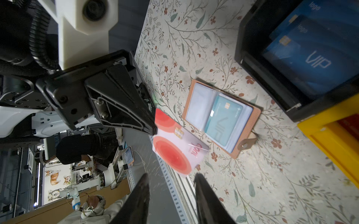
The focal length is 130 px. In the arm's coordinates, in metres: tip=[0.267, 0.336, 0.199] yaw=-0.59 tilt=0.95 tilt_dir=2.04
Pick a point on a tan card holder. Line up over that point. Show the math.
Tan card holder: pixel (252, 116)
Spot straight below the gripper: (250, 140)
Error right in the picture ~ -0.006 m
Error up in the picture ~ 0.032 m
Picture right, in the arm's axes = (cos(yaw), sin(yaw)) = (cos(-0.59), sin(-0.59)) = (0.831, -0.556)
Picture up, in the arm's axes = (-sin(yaw), cos(yaw)) = (0.556, 0.831)
Move = error right * picture right + error up * picture up = -0.006 * (0.831, -0.556) + 0.032 * (0.556, 0.831) = (0.013, 0.030) m
New position = tip + move = (0.267, 0.336) + (0.013, 0.030) = (0.280, 0.366) m
Length of the move = sqrt(0.013**2 + 0.030**2) = 0.033 m
Lined up before the move (within 0.02 m)? 0.033 >= 0.02, so no
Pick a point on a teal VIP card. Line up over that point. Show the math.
Teal VIP card: pixel (223, 120)
Spot straight below the gripper: (250, 140)
Error right in the picture ~ -0.056 m
Error up in the picture ~ 0.021 m
Picture right, in the arm's axes = (cos(yaw), sin(yaw)) = (cos(-0.59), sin(-0.59)) = (0.831, -0.556)
Picture up, in the arm's axes = (-sin(yaw), cos(yaw)) = (0.556, 0.831)
Move = error right * picture right + error up * picture up = -0.056 * (0.831, -0.556) + 0.021 * (0.556, 0.831) = (-0.035, 0.049) m
New position = tip + move = (0.267, 0.336) + (-0.035, 0.049) = (0.232, 0.385) m
Length of the move = sqrt((-0.035)**2 + 0.049**2) = 0.060 m
Lined up before the move (within 0.02 m)? 0.060 >= 0.02, so no
